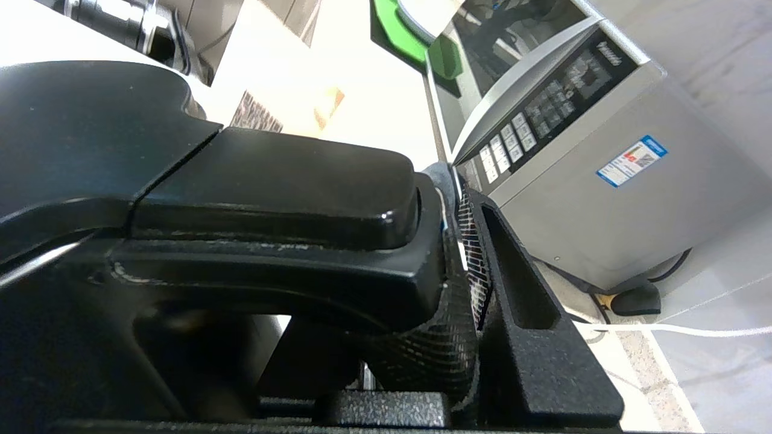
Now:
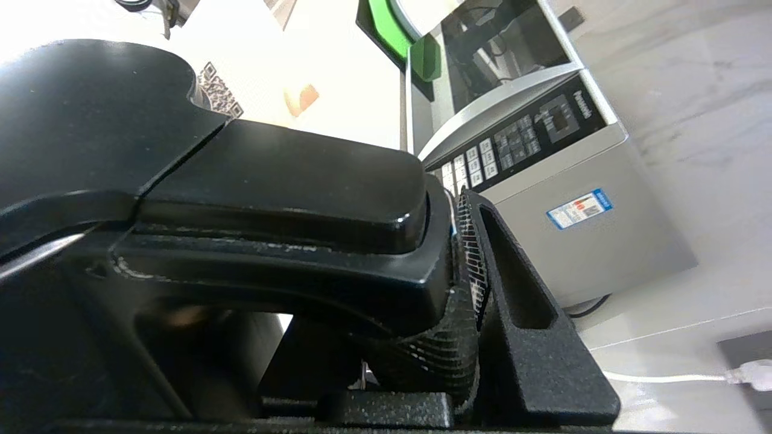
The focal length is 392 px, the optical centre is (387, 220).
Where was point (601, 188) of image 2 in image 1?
[649, 134]
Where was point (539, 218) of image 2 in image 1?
[590, 180]
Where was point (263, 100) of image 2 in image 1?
[295, 117]
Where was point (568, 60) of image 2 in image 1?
[585, 16]
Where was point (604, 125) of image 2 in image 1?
[636, 67]
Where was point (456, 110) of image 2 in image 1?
[482, 96]
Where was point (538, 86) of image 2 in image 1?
[559, 49]
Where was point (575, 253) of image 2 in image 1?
[638, 210]
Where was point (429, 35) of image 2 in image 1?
[443, 35]
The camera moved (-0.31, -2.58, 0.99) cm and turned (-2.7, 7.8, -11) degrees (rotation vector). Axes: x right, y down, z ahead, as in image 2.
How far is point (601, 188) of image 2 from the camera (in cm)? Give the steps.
In image 1: (649, 134)
Lens distortion: small
With the camera's turn undone = (649, 134) rotated by (2.7, -7.8, 11) degrees = (592, 165)
Parallax in y = 165 - 188 = -23 px
Pixels from centre = 165 - 220 = -55 px
Depth = (focal length · move down - pixels from centre · move ahead) / parallax = (392 · (-2.58) - (-55) · 0.99) / (-23) = (-1011.36 - (-54.45)) / (-23) = -956.91 / (-23) = 41.6 cm
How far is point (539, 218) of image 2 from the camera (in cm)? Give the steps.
In image 1: (590, 180)
Lens distortion: small
With the camera's turn undone = (590, 180) rotated by (2.7, -7.8, 11) degrees = (533, 197)
Parallax in y = 197 - 218 = -21 px
Pixels from centre = 197 - 220 = -23 px
Depth = (focal length · move down - pixels from centre · move ahead) / parallax = (392 · (-2.58) - (-23) · 0.99) / (-21) = (-1011.36 - (-22.77)) / (-21) = -988.59 / (-21) = 47.1 cm
